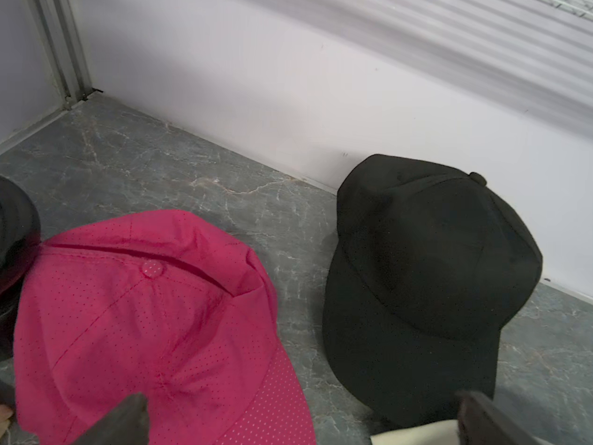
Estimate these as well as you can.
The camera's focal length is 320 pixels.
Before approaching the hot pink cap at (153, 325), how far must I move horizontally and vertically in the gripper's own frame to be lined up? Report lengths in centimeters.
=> 10.9 centimeters left, 8.1 centimeters down
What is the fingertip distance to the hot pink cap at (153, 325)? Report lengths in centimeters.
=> 18.4 centimeters
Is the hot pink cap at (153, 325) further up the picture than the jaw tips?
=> yes
